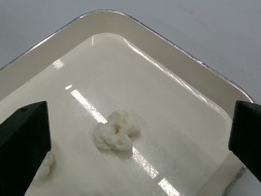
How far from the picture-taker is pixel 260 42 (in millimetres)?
176

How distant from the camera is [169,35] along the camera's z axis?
0.604ft

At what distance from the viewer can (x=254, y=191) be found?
124 mm

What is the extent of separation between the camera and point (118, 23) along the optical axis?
0.577ft

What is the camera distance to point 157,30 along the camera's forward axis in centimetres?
18.8

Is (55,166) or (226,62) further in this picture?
(226,62)

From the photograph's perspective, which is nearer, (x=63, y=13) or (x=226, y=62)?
(x=226, y=62)

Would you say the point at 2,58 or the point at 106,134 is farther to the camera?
the point at 2,58

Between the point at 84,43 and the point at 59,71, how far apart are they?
32mm

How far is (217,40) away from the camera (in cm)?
17.9

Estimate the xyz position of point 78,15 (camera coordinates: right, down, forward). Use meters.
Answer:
(-0.048, -0.076, 0.203)

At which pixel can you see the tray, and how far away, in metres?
[48, 54], 0.166 metres

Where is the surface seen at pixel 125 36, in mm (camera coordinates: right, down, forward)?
(-4, -49, 179)

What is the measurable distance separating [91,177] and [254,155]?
84mm

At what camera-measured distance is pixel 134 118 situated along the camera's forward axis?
13.5 centimetres

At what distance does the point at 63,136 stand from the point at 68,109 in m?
0.019

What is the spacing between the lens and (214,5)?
0.656ft

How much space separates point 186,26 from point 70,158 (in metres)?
0.138
